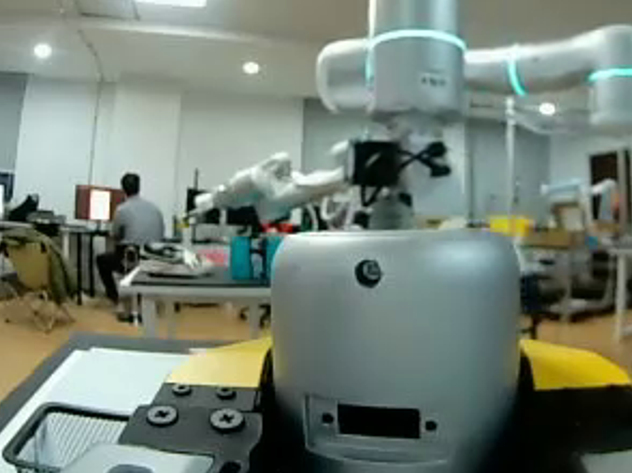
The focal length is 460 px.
lens-to-pixel (211, 327) distance = 3.60 metres
pixel (31, 69) z-depth = 4.49 metres
pixel (121, 213) depth = 3.87 metres
pixel (89, 218) depth = 4.22 metres
camera depth of pixel (84, 293) = 4.46 metres
which nearer pixel (164, 35) vs pixel (76, 351) = Pixel (76, 351)
pixel (211, 327) to pixel (31, 69) straight line = 3.80 metres
